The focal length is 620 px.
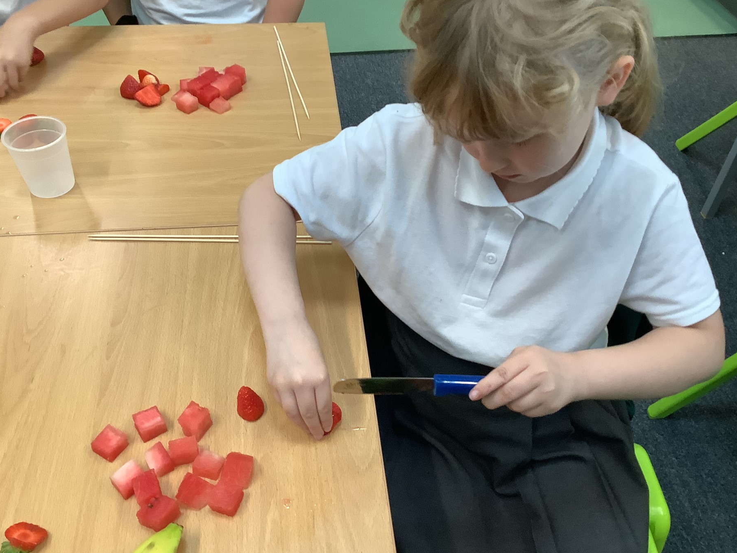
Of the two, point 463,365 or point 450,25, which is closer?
point 450,25

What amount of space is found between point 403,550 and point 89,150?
0.81 metres

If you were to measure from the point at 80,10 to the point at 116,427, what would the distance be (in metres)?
1.02

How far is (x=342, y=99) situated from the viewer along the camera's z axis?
252cm

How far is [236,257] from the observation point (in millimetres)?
876

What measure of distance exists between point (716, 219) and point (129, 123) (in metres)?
1.85

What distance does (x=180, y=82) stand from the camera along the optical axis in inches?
46.4

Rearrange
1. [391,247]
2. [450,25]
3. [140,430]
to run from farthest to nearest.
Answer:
[391,247] → [140,430] → [450,25]

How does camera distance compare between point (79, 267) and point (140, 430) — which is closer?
point (140, 430)

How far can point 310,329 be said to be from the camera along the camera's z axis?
29.3 inches

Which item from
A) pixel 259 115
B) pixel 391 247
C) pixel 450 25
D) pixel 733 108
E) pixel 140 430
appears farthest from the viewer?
pixel 733 108

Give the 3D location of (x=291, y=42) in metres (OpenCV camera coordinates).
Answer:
(-0.16, -0.50, 1.32)

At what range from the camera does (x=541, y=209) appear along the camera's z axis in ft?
2.51

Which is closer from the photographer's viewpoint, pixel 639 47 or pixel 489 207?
pixel 639 47

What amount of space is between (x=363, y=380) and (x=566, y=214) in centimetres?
32

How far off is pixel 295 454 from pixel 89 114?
2.57 ft

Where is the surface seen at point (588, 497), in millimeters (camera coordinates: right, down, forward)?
(296, 297, 824)

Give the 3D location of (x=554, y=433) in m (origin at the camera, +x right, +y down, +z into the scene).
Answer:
(0.26, 0.22, 0.85)

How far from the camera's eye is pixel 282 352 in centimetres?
71

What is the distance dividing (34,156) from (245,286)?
38cm

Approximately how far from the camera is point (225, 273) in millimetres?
855

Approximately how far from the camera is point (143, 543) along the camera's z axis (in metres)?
0.59

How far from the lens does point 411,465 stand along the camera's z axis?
2.88 ft
